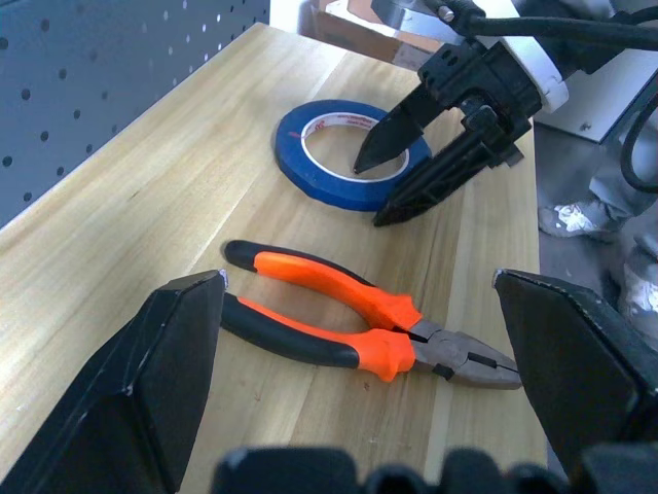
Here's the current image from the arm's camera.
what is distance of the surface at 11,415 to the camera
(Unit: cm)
16.5
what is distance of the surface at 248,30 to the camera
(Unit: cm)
39.9
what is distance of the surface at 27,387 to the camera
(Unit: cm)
17.3
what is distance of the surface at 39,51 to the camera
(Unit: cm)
19.8
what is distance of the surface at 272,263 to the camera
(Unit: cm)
21.7
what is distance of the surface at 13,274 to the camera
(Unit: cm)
20.4
